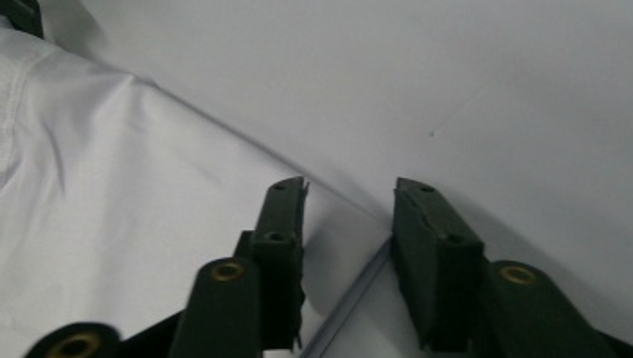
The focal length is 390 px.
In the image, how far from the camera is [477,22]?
0.410ft

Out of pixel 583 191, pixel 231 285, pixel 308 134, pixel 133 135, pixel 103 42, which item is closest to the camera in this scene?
pixel 231 285

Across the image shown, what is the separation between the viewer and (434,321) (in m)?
0.071

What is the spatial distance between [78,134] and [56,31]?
87 mm

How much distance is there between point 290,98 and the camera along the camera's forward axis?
13.8 centimetres

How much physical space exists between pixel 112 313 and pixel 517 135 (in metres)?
0.136

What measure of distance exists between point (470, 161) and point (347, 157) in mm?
35

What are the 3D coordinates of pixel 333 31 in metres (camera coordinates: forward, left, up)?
(0.144, -0.006, 0.054)

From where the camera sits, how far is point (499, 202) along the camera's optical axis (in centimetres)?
10.2

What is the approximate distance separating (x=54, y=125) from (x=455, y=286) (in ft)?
0.552

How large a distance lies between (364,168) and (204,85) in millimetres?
78

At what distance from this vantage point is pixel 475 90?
0.116m

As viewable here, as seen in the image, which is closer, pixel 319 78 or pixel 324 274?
pixel 324 274

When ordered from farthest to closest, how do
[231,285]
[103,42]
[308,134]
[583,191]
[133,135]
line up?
[103,42] → [133,135] → [308,134] → [583,191] → [231,285]

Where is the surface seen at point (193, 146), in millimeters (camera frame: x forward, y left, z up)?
(143, 45, 12)

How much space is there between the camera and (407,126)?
11.9 centimetres

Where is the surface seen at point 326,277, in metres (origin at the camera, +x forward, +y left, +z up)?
(0.108, -0.003, -0.027)

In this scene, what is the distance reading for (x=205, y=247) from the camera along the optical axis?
0.122 m

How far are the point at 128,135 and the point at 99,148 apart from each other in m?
0.015

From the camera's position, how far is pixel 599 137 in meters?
0.100

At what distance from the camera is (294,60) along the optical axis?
0.145 m

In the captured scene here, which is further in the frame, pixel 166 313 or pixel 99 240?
pixel 99 240

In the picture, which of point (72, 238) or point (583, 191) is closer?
point (583, 191)
